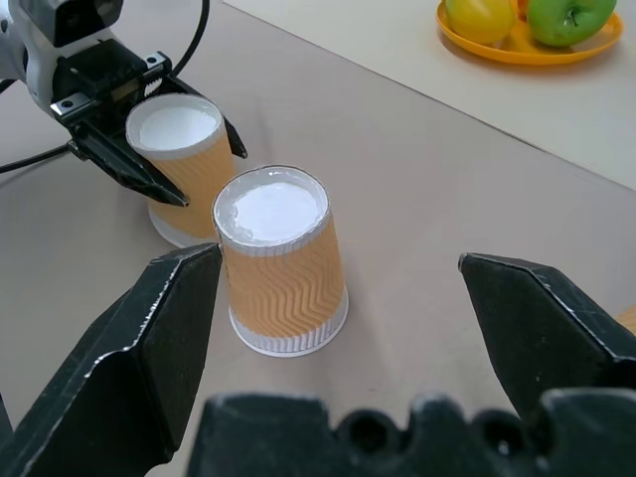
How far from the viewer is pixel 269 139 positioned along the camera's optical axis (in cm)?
36.5

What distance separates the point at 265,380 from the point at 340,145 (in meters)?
0.22

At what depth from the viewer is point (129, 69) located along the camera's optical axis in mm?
233

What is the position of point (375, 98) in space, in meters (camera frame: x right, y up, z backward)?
(0.066, 0.145, -0.410)

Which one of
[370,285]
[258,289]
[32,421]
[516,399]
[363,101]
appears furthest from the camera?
[363,101]

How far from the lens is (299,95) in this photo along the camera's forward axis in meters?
0.41

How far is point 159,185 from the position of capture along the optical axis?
0.22 metres

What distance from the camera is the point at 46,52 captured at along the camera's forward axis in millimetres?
223

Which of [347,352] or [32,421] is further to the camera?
[347,352]

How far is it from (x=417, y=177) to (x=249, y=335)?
19.3cm

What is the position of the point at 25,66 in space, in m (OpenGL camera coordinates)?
(-0.177, 0.106, -0.239)

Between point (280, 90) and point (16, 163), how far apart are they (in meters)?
0.26

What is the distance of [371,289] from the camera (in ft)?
0.84

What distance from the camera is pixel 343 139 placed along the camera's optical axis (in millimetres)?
364

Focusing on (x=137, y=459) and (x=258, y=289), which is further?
(x=258, y=289)

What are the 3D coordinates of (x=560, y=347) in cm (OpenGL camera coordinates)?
(4.3, -1.9, -6.6)

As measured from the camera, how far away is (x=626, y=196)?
30.3 centimetres

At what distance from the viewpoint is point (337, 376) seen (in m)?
0.22

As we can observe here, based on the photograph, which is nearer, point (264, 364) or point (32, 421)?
point (32, 421)

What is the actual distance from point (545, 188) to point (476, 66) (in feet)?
0.63

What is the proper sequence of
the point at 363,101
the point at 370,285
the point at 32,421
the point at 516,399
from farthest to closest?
the point at 363,101 > the point at 370,285 > the point at 516,399 > the point at 32,421

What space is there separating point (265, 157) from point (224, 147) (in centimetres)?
10.9

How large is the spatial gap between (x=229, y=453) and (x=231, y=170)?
22.1 centimetres
